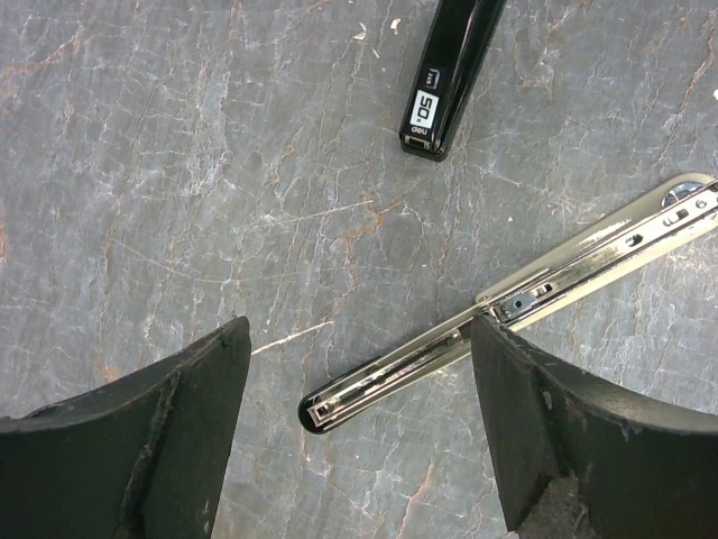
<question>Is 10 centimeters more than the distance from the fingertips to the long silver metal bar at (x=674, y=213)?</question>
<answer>no</answer>
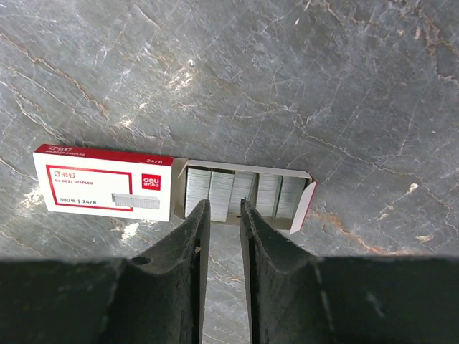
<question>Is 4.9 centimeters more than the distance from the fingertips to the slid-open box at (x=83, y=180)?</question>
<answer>no</answer>
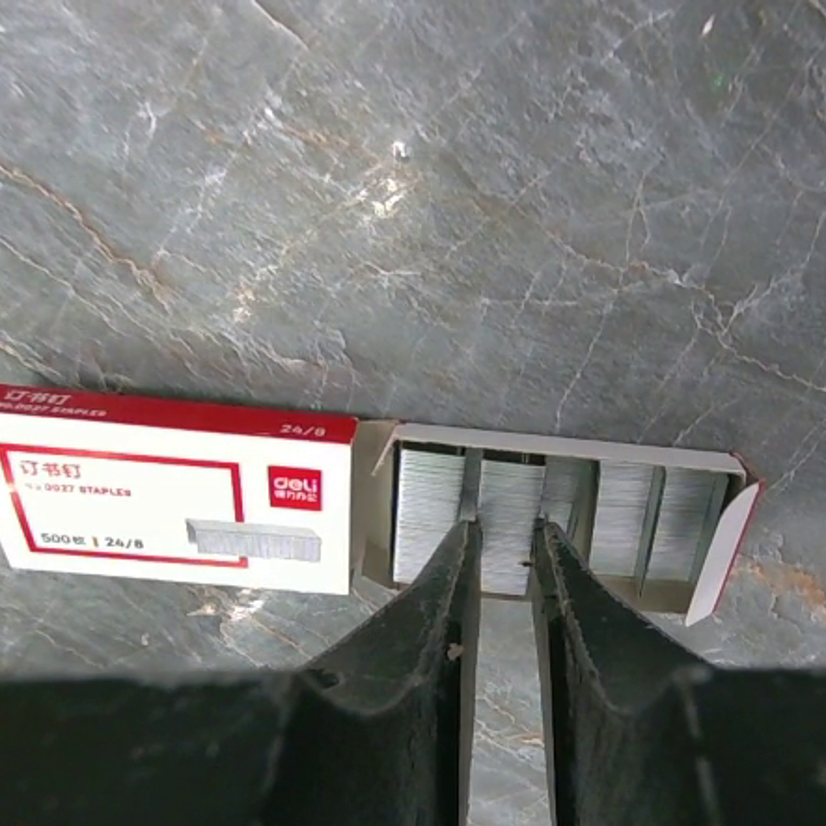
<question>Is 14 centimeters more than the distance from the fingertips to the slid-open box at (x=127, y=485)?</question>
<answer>yes</answer>
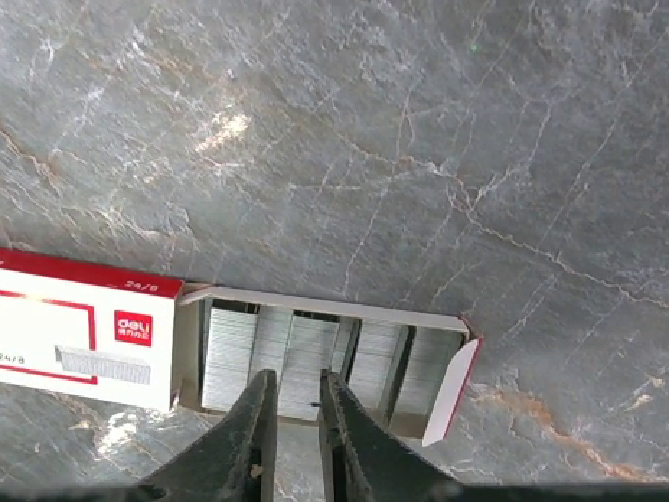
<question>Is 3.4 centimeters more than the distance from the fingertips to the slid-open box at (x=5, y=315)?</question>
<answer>no</answer>
